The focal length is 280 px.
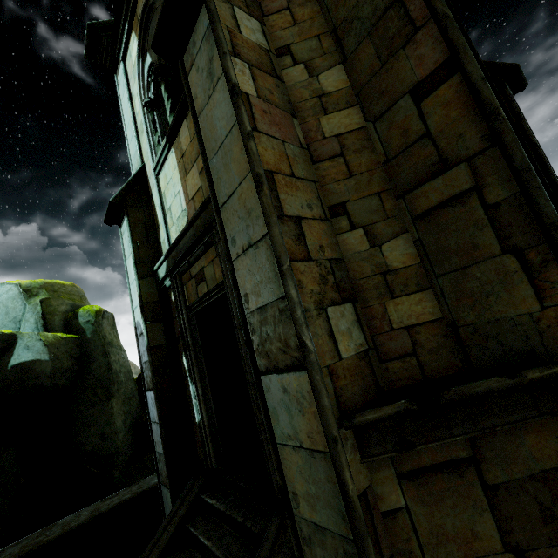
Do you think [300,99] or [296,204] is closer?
[296,204]

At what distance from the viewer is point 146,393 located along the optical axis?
18.0 ft

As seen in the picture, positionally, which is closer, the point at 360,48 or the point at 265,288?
the point at 265,288

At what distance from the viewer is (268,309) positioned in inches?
91.4

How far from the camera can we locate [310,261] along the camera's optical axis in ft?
7.66

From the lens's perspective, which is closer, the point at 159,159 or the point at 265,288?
the point at 265,288

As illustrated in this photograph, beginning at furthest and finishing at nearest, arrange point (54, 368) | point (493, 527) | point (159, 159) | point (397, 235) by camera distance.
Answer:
point (54, 368)
point (159, 159)
point (397, 235)
point (493, 527)

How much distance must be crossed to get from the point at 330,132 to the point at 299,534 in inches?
143

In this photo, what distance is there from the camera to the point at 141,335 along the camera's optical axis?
550 cm

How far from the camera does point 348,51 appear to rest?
298 centimetres

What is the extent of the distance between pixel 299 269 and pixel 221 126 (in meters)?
1.63

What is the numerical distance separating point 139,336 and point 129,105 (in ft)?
18.0

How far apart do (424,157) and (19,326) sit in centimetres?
1074

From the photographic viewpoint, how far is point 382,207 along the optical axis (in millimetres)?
2689

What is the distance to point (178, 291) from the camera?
5043 mm

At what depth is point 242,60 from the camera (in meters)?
2.73

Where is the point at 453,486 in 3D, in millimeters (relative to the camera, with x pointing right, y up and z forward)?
(1178, -1395, 1880)

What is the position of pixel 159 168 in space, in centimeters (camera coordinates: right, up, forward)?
(-235, 216, 547)

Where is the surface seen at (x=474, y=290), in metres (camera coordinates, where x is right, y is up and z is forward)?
(1.58, -0.09, 2.25)

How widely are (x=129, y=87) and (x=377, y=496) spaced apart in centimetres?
896

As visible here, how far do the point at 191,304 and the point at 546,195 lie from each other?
4.40 meters

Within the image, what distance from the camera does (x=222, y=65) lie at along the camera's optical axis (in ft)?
8.34

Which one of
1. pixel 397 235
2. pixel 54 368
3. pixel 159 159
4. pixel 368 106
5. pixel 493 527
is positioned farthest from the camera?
pixel 54 368
